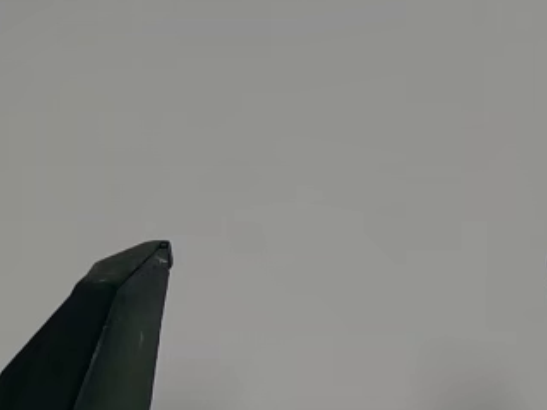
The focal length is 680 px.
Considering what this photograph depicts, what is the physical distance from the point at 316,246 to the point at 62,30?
228 millimetres

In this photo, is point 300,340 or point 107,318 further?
point 300,340

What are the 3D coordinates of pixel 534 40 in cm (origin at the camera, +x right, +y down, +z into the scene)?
(12.0, -7.6, 30.4)

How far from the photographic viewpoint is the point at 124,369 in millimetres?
95

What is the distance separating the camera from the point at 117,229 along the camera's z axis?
0.258m

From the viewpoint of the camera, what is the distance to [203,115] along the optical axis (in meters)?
0.301

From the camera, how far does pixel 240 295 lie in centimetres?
22.6

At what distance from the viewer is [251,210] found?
254 mm

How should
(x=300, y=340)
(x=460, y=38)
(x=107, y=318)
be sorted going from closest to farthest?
(x=107, y=318)
(x=300, y=340)
(x=460, y=38)

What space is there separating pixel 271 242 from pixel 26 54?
0.684 ft

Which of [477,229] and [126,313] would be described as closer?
[126,313]

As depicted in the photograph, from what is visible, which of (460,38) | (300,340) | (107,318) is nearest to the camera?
(107,318)

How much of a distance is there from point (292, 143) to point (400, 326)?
99 millimetres

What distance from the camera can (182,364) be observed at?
8.33 inches

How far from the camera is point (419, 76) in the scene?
0.298 meters

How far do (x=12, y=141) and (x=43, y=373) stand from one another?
0.253 m

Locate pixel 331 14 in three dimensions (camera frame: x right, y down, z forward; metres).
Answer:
(0.030, -0.099, 0.346)

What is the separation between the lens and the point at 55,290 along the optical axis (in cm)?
24.2

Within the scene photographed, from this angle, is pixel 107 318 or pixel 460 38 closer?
pixel 107 318

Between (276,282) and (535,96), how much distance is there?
13.9cm

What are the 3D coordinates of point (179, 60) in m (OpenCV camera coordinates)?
(-0.047, -0.072, 0.337)

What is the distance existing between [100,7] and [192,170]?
169 millimetres

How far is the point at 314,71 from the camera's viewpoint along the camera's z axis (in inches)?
12.31
